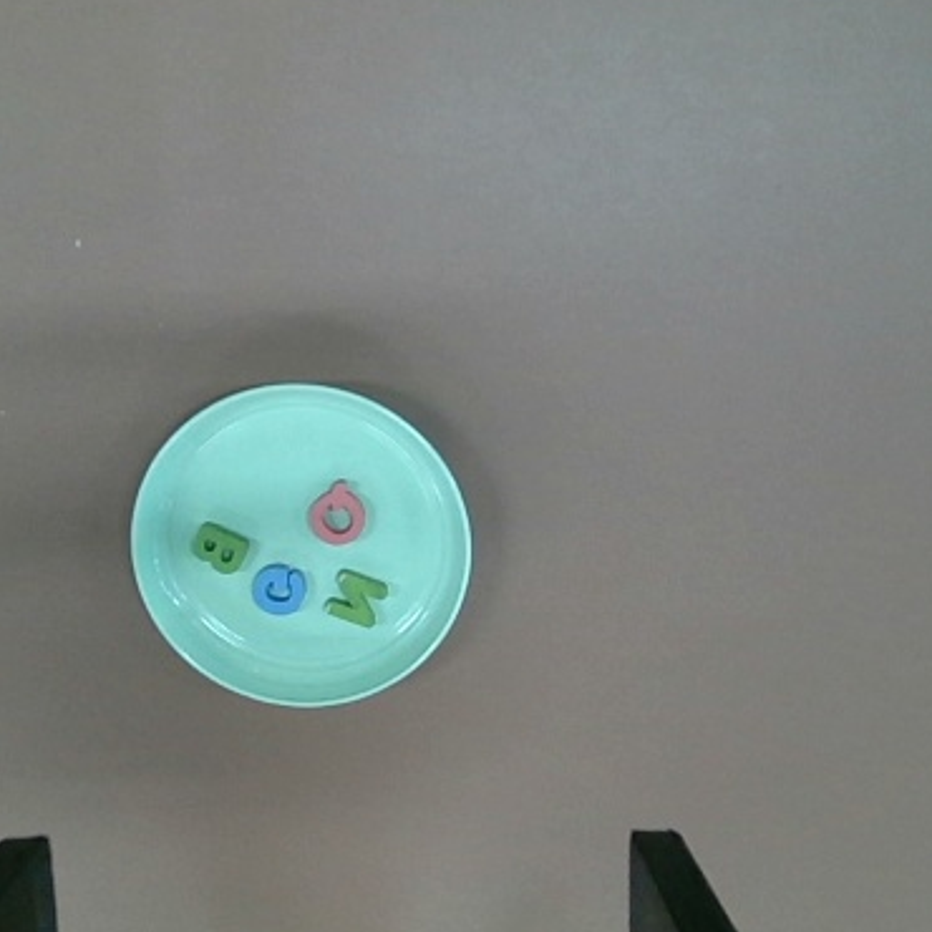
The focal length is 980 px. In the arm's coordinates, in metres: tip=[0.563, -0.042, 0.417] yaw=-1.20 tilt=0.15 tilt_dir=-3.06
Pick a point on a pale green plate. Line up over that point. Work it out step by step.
Pale green plate: pixel (177, 593)
Spot straight below the gripper: (408, 420)
Error right in the picture ≈ -0.141 m
Error up in the picture ≈ -0.107 m
Picture right, in the arm's axes = (cos(yaw), sin(yaw)) = (cos(-1.20), sin(-1.20)) = (0.362, -0.932)
Picture up, in the arm's axes = (-sin(yaw), cos(yaw)) = (0.932, 0.362)
Move = error right × picture right + error up × picture up = -0.141 × (0.362, -0.932) + (-0.107) × (0.932, 0.362) = (-0.151, 0.093) m
New position = tip + move = (0.563, -0.042) + (-0.151, 0.093) = (0.412, 0.051) m
Length of the move = √((-0.151)² + 0.093²) = 0.177 m
Lined up to begin with (within 0.02 m)? 0.177 ≥ 0.02, so no
